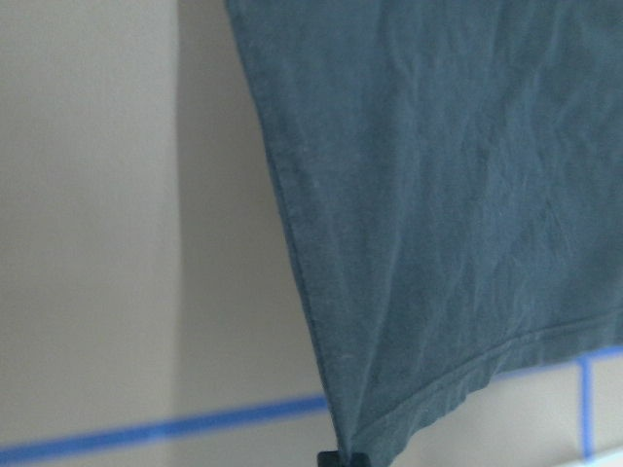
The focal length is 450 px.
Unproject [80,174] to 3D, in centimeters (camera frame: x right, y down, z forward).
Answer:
(-10.7, -2.9, 20.9)

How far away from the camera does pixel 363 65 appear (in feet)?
0.79

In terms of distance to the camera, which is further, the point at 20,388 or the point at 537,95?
the point at 537,95

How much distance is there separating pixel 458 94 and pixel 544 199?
0.09 meters

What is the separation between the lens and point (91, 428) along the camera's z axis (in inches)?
8.31

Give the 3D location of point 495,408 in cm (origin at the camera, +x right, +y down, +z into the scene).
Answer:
(11.6, 10.8, 28.4)

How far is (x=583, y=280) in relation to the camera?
12.02 inches

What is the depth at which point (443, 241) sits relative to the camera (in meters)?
0.26

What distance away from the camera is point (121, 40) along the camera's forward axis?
0.21 metres

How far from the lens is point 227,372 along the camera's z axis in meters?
0.23

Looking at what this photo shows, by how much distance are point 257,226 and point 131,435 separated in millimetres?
118

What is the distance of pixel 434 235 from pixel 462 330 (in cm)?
5.9

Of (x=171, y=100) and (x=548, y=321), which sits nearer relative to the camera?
(x=171, y=100)

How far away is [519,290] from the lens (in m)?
0.28

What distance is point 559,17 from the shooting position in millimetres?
294

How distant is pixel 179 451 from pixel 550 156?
11.13 inches

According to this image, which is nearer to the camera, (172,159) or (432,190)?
(172,159)

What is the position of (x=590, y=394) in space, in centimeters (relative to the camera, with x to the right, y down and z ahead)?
(19.2, 10.9, 31.1)

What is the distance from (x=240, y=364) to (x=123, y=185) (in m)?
0.11

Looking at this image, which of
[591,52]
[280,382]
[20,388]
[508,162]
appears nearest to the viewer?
[20,388]

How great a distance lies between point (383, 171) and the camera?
0.797ft

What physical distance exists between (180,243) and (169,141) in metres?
0.05

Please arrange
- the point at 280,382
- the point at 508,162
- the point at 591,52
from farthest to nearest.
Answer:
the point at 591,52
the point at 508,162
the point at 280,382
